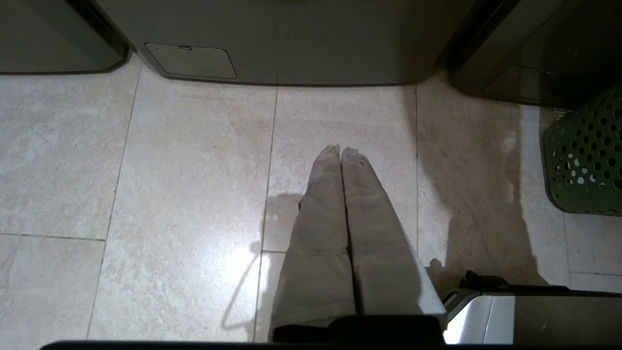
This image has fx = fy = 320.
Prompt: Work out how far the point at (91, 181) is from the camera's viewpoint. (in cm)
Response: Roughly 70.0 centimetres.

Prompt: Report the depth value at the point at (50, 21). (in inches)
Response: It's about 22.5 inches away.

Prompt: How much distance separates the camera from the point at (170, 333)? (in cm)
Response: Roughly 64.4 centimetres.

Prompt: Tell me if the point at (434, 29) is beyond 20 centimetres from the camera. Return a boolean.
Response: True

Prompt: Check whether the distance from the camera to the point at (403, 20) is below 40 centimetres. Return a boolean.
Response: False

